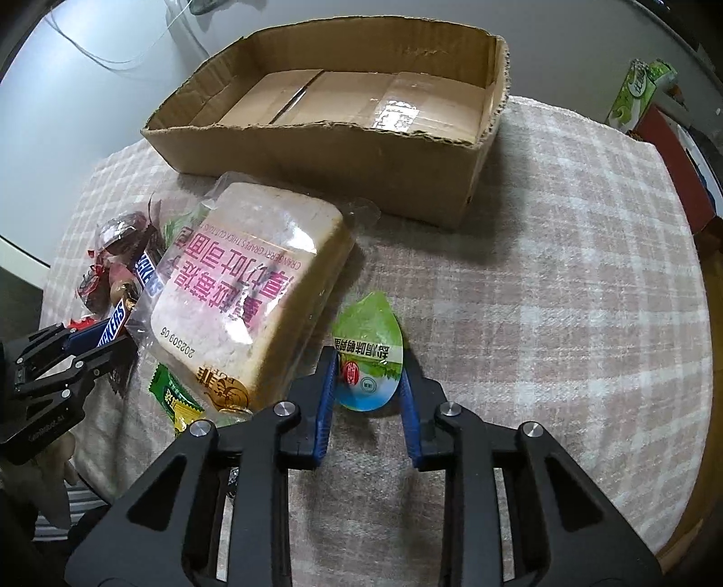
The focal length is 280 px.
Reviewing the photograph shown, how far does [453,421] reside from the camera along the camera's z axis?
0.071 metres

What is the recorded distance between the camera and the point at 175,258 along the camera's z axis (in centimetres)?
12.4

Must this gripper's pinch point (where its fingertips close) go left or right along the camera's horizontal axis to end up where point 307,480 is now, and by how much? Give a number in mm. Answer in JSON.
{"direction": "left", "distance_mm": 28}

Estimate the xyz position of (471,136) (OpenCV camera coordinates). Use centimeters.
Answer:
(7.3, -10.1, 15.9)

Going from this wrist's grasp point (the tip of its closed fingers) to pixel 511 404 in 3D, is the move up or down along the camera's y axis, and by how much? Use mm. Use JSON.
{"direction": "down", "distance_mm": 20}

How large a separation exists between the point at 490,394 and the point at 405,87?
0.227 meters

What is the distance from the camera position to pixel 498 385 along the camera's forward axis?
0.376 ft

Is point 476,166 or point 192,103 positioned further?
point 192,103

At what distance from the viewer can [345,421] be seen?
119mm

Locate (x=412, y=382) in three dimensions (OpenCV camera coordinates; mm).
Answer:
(17, 34, 92)

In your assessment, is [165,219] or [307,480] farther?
[165,219]

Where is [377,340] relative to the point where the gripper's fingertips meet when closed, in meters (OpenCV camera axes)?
(0.005, -0.014, -0.019)

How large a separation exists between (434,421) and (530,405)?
0.070 meters

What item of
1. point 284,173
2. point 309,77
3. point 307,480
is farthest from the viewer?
point 309,77

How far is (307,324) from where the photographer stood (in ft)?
0.403

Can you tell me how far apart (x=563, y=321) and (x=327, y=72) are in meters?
0.288

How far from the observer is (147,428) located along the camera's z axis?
12.7 centimetres

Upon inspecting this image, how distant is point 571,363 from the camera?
0.111 metres

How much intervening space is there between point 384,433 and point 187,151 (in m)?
0.214

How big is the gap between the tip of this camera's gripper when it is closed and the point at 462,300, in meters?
0.056

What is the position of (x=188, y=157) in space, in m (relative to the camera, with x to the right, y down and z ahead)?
(-0.130, -0.095, 0.162)

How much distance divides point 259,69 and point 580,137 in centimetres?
33.1

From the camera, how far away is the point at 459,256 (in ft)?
0.460

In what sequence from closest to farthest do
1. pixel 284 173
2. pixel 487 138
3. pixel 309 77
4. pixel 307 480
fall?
1. pixel 487 138
2. pixel 307 480
3. pixel 284 173
4. pixel 309 77

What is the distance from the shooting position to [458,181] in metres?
0.105

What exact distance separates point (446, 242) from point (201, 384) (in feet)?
0.453

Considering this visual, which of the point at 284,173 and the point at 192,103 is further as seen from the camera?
the point at 192,103
